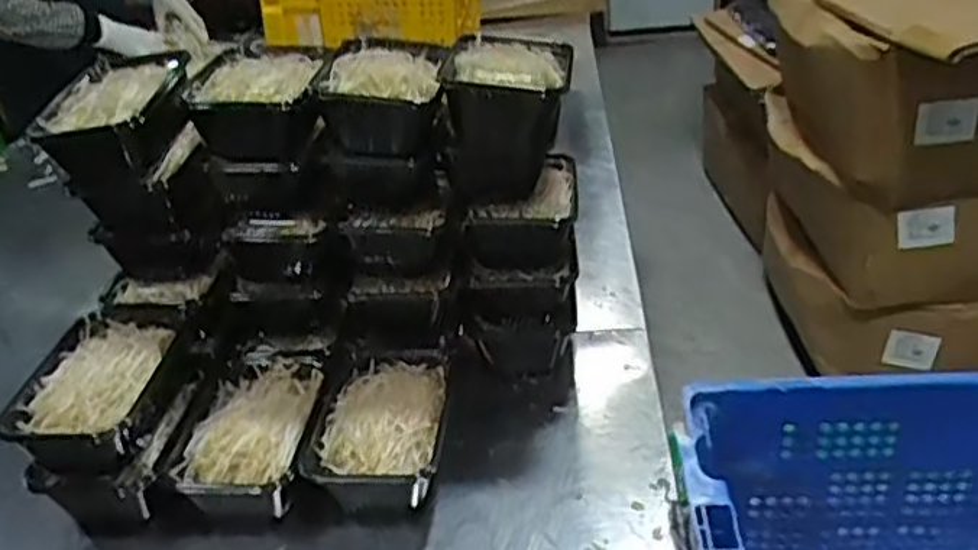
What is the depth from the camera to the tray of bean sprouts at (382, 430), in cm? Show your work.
Edge pixels: (375, 354), (375, 509)
Physical span across the view ~ 14.8 cm
Span in the image = 509 - 354 = 155 px
Focal length ~ 880 px
Distance = focal length * physical span / span in the image = 880 * 14.8 / 155 = 84.0 cm
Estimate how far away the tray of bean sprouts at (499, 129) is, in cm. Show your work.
Edge pixels: (506, 37), (506, 201)
Physical span across the view ~ 16.0 cm
Span in the image = 201 - 37 = 164 px
Distance = focal length * physical span / span in the image = 880 * 16.0 / 164 = 85.9 cm
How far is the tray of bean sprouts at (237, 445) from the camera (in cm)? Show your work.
Edge pixels: (276, 349), (227, 516)
Physical span across the view ~ 16.8 cm
Span in the image = sqrt((276 - 227)**2 + (516 - 349)**2) = 174 px
Distance = focal length * physical span / span in the image = 880 * 16.8 / 174 = 85.0 cm
